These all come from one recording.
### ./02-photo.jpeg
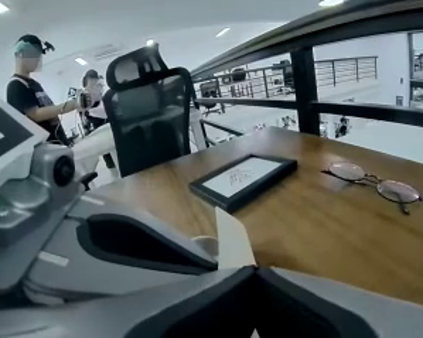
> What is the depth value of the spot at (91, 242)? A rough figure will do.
11 cm.
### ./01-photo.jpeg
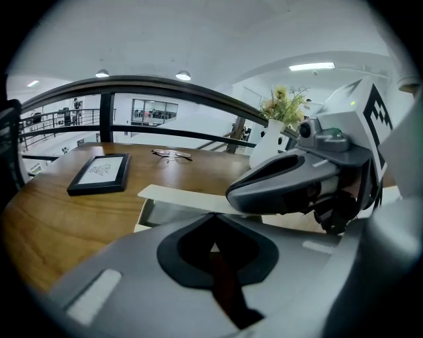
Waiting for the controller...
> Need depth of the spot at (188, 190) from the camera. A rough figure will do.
19 cm.
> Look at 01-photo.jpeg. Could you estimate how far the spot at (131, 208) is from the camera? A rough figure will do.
12 cm.
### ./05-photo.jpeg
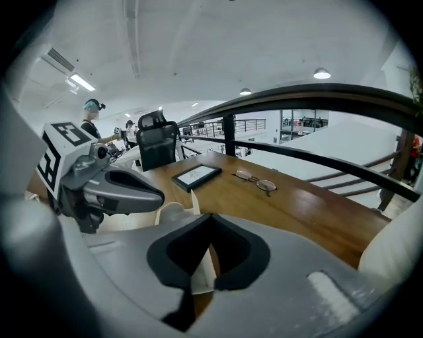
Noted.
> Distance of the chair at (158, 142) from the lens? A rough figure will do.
93 cm.
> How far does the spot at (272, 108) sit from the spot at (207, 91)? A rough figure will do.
446 cm.
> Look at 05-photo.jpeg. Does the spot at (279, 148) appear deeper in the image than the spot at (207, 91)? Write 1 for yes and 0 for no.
0
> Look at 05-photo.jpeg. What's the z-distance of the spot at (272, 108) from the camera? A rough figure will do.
31 cm.
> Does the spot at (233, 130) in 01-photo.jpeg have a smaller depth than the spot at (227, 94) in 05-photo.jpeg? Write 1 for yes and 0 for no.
1
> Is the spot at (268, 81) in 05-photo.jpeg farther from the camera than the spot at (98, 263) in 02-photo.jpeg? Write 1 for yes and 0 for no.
1
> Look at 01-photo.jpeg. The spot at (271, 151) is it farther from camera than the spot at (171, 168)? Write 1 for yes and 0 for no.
1
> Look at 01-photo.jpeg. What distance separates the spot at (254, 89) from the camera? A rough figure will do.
265 cm.
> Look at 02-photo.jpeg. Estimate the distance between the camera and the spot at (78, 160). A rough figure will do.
110 cm.
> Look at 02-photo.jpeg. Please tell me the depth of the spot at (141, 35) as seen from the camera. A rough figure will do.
378 cm.
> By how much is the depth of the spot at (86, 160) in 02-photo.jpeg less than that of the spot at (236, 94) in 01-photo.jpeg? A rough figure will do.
148 cm.
